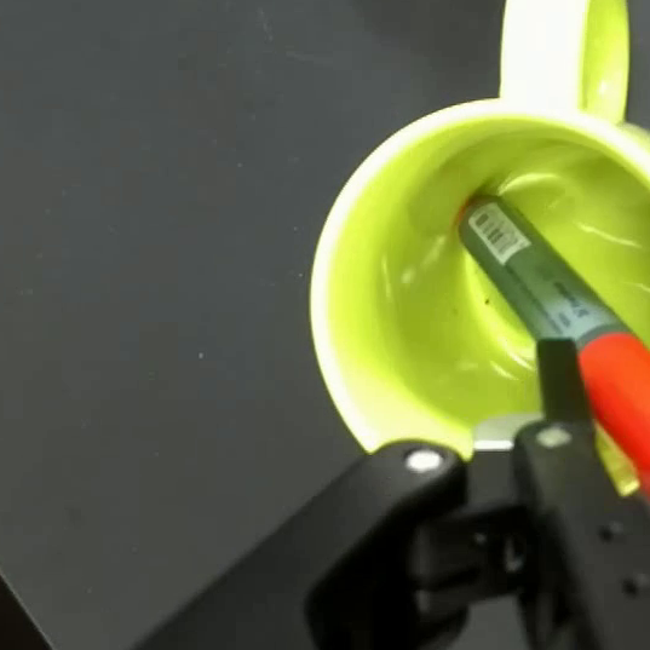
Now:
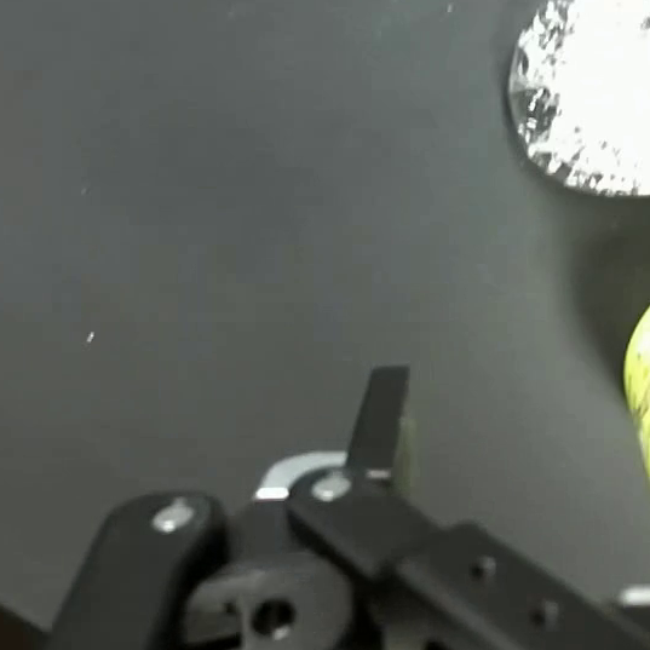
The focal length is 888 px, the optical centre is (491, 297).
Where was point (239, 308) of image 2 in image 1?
[32, 2]
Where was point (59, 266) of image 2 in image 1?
out of view
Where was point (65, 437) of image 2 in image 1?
out of view
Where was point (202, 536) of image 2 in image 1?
on the gripper
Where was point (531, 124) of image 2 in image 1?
out of view
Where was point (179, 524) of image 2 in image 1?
on the gripper
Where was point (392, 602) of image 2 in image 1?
on the gripper
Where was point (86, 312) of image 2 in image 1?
out of view
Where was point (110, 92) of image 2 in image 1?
out of view
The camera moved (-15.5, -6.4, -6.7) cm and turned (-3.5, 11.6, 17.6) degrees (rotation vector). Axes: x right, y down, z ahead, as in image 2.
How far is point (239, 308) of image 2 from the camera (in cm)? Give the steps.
Match in image 1: (32, 2)
Lens distortion: small
With the camera's turn undone = (32, 2) rotated by (3.5, -11.6, -17.6) degrees = (-331, 102)
Disparity in x = -331 - 239 = -570 px
Pixels from centre = -331 - 491 = -822 px
Depth = (focal length · move right - pixels from centre · move ahead) / disparity = (888 · (-15.5) - (-822) · (-6.7)) / (-570) = (-13764 - 5507.4) / (-570) = -19271.4 / (-570) = 33.8 cm
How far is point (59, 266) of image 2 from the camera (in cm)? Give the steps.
Match in image 1: out of view, so can't triangulate
Depth ≈ 33.8 cm
